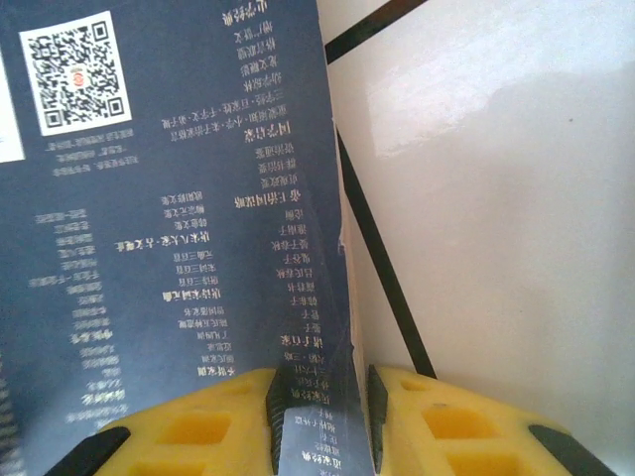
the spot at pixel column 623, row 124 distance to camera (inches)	2.4
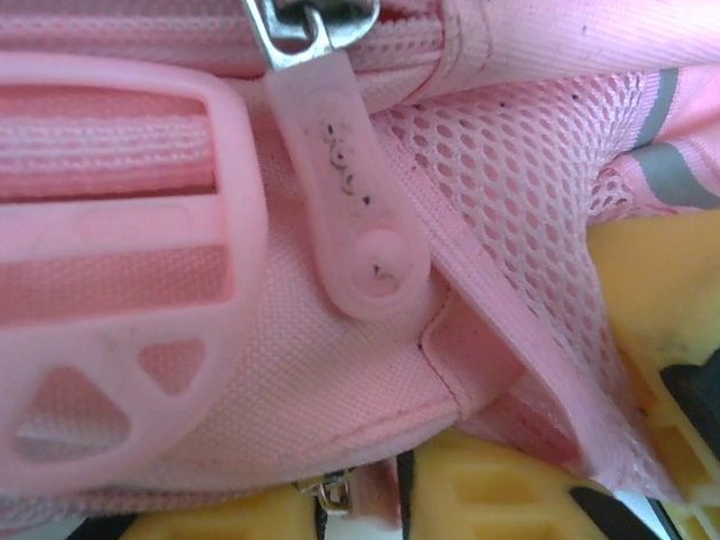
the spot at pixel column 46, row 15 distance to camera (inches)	1.8
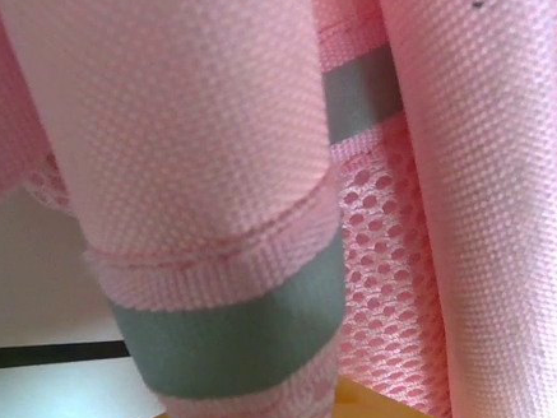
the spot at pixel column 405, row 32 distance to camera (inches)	2.7
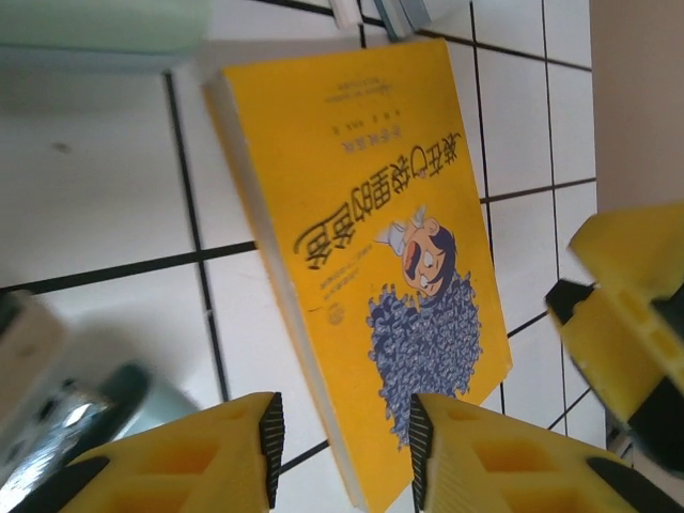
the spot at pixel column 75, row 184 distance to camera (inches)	5.2
